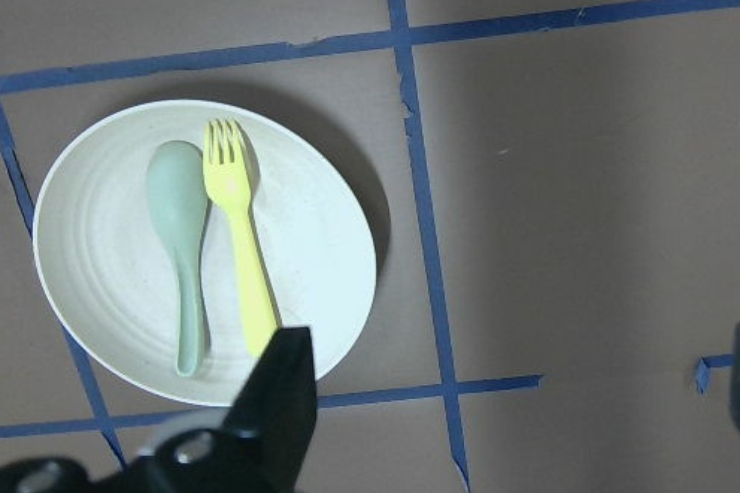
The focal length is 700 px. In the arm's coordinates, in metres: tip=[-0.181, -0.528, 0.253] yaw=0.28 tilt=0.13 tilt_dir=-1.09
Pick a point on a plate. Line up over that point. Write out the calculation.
Plate: at (309, 250)
Spot straight below the gripper: (489, 96)
Offset right in the image ≈ -0.112 m
Offset up in the image ≈ -0.095 m
Image right, in the arm's axes = (cos(yaw), sin(yaw)) = (cos(0.28), sin(0.28)) = (0.961, 0.276)
Image up, in the arm's axes = (-sin(yaw), cos(yaw)) = (-0.276, 0.961)
Move = offset right × image right + offset up × image up = -0.112 × (0.961, 0.276) + (-0.095) × (-0.276, 0.961) = (-0.081, -0.122) m
Goal = tip + move = (-0.181, -0.528) + (-0.081, -0.122) = (-0.262, -0.650) m
Length of the move = √((-0.081)² + (-0.122)²) = 0.146 m
Lined up already (within 0.02 m)? 0.146 ≥ 0.02, so no
